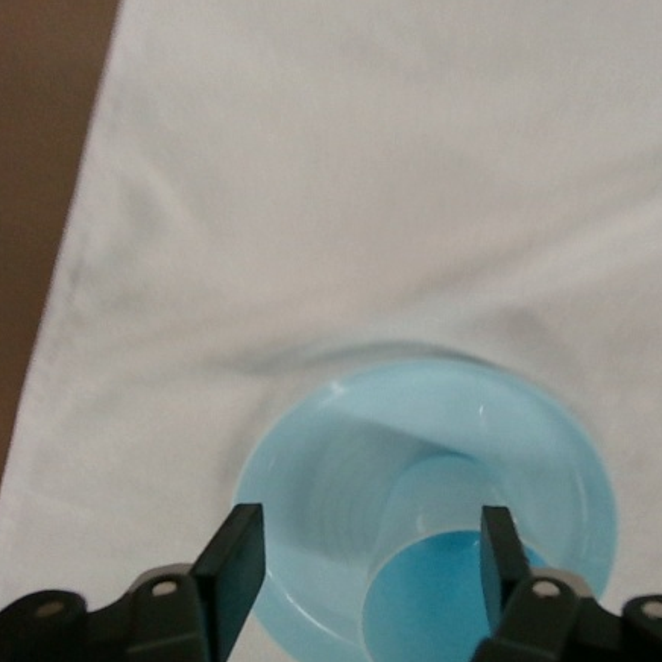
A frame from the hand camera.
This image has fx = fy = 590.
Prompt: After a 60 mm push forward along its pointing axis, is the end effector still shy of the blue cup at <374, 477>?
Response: yes

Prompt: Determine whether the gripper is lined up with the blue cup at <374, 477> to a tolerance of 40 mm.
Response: yes

